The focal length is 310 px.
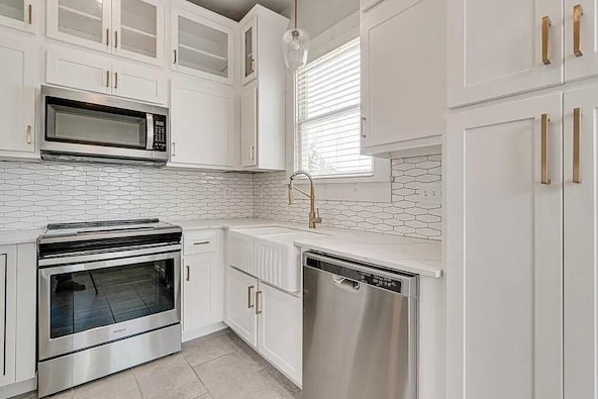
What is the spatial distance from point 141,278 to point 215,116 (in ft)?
4.97

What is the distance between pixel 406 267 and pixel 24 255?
2.15 m

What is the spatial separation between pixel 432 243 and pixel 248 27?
95.8 inches

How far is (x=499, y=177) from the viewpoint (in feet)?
3.17

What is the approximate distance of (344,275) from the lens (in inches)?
58.5

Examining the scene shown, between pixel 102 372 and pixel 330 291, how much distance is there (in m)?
1.67

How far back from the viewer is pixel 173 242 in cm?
236

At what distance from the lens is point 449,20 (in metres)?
1.09

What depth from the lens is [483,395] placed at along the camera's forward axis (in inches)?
40.3

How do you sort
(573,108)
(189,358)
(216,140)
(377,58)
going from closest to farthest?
(573,108), (377,58), (189,358), (216,140)

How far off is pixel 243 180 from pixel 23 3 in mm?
2132

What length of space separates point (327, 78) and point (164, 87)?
4.44 feet

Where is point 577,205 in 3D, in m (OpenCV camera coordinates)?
(0.74, 0.02, 0.82)

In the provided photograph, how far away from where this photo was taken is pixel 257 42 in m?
2.72

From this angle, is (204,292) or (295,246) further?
(204,292)

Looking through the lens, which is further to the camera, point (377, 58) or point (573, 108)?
point (377, 58)

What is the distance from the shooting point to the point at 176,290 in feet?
7.85

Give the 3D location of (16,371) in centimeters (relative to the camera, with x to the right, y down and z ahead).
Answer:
(-165, 100, 185)

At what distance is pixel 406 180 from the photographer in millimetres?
1945

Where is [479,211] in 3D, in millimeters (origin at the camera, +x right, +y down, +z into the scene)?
(599, 40, 1020)

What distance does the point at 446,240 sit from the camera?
1.11m

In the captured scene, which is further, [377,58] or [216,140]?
[216,140]

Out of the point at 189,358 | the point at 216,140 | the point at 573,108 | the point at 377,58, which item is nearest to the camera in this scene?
the point at 573,108
